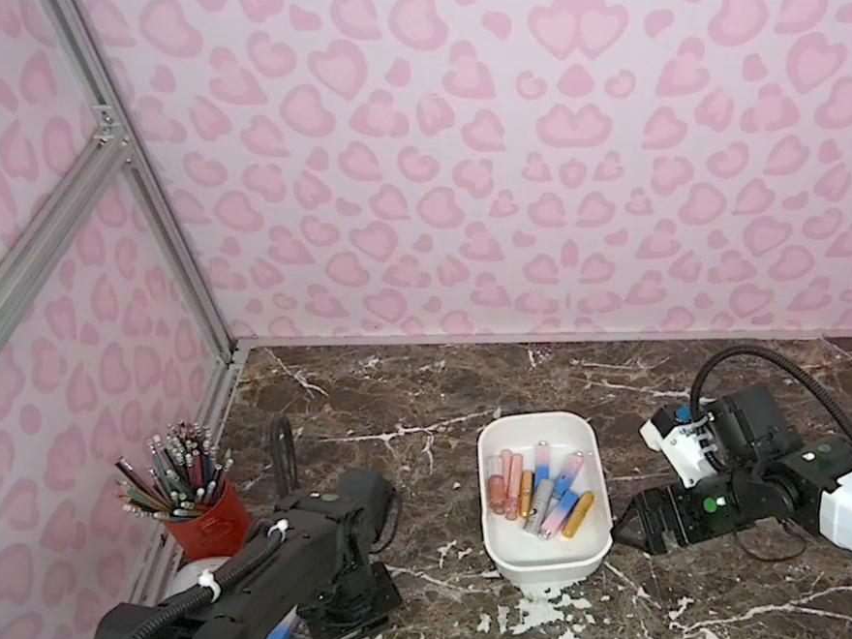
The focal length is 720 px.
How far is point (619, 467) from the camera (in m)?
1.073
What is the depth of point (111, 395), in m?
0.976
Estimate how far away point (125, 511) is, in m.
0.846
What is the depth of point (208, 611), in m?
0.492
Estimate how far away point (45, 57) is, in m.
0.843
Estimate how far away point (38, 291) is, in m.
0.778
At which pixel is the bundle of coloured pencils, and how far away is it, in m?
(186, 471), 0.886 m
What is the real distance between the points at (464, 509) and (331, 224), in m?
0.479
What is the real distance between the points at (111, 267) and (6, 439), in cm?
29.4
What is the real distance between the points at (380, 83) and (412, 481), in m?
0.544
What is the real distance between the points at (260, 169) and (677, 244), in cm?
62.9
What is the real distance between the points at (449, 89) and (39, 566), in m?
0.767
